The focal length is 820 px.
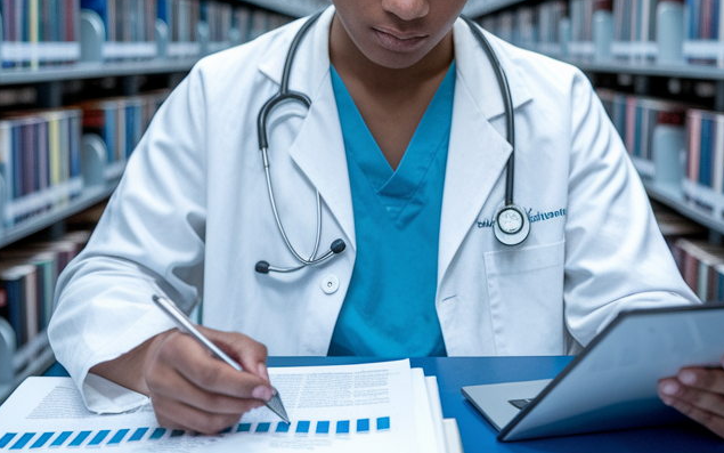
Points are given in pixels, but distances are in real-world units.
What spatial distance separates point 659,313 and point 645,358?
0.08 metres

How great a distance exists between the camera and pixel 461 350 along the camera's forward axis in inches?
45.4

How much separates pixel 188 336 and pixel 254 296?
0.43 metres

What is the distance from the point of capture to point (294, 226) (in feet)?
3.90

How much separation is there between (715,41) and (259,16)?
4.83 metres

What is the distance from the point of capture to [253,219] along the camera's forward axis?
4.00 ft

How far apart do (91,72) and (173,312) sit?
222cm

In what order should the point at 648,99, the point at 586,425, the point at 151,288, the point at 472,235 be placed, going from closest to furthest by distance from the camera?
the point at 586,425
the point at 151,288
the point at 472,235
the point at 648,99

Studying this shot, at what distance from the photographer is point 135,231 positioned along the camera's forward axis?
1127mm

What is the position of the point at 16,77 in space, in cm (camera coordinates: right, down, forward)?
(-93, -41, 223)

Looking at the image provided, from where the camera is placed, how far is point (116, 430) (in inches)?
29.5

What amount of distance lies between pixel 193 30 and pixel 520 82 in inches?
132

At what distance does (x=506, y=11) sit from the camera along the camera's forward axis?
629 centimetres

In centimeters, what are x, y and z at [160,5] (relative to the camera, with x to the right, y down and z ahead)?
(-91, -100, 369)

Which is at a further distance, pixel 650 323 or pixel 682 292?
pixel 682 292

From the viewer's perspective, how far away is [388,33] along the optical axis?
108 centimetres

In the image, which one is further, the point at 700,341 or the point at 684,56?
the point at 684,56

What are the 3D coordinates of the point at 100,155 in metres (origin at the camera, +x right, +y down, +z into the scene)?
(-0.94, -0.26, 2.99)

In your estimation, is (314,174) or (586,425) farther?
(314,174)

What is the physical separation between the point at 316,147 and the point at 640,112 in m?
2.20

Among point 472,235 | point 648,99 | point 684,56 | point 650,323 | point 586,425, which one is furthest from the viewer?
point 648,99

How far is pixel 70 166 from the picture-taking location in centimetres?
271

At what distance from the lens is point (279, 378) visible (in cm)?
87
